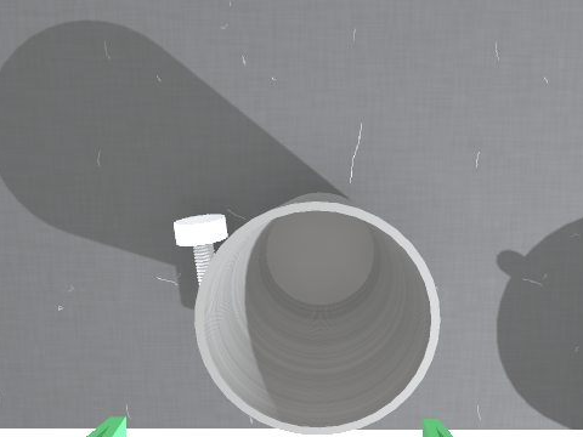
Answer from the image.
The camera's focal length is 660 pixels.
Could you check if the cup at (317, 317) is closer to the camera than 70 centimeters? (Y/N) Y
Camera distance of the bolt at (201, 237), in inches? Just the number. 11.8
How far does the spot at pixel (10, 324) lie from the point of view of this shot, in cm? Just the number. 33.7
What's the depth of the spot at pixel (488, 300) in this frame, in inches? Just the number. 12.7
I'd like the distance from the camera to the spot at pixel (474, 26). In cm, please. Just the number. 29.8
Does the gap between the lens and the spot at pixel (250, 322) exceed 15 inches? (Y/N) N
